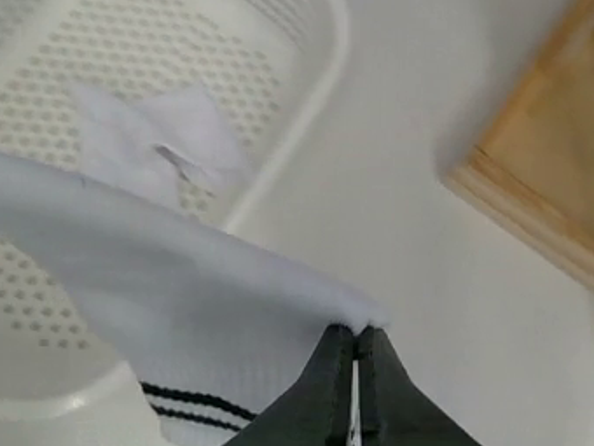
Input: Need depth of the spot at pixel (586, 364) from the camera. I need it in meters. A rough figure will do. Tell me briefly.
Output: The distance from the camera to the spot at pixel (586, 364) is 0.50m.
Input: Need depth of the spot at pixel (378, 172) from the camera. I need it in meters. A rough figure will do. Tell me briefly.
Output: The distance from the camera to the spot at pixel (378, 172) is 0.53m.
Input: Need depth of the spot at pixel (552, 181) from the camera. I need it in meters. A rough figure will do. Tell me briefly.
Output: The distance from the camera to the spot at pixel (552, 181) is 0.54m.
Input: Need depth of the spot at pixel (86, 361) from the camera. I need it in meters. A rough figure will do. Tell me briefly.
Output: The distance from the camera to the spot at pixel (86, 361) is 0.47m.
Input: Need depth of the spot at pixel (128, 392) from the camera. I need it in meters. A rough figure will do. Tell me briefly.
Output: The distance from the camera to the spot at pixel (128, 392) is 0.47m.
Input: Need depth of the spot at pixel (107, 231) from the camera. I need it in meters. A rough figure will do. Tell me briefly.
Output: The distance from the camera to the spot at pixel (107, 231) is 0.16m.
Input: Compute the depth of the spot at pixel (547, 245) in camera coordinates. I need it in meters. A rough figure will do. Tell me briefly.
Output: The depth of the spot at pixel (547, 245) is 0.51m.
